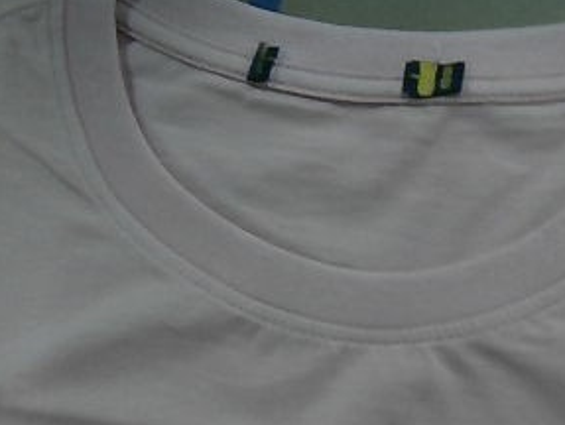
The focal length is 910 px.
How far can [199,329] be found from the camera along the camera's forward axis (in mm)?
254

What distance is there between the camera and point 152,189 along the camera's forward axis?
0.892 feet

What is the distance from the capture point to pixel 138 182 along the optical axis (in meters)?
0.274

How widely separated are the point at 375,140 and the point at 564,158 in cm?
5.4

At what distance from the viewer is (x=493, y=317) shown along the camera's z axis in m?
0.237

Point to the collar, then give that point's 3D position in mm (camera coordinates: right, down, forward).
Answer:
(361, 296), at (21, 23, 247)

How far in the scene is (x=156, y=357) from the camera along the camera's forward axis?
254mm

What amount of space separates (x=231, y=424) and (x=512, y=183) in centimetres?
10.1

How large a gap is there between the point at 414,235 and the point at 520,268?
0.031 metres

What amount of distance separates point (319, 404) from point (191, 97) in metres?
0.100

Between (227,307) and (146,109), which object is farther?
(146,109)

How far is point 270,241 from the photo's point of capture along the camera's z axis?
0.259 m

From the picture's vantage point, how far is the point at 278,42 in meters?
0.279

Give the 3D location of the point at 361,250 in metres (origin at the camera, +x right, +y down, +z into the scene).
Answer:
(0.022, 0.011, 0.252)

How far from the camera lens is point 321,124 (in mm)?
268

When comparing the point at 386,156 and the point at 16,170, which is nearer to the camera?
the point at 386,156

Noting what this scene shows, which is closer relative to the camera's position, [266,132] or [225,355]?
[225,355]

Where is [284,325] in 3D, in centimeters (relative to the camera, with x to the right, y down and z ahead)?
(0.0, 3.1, 24.9)
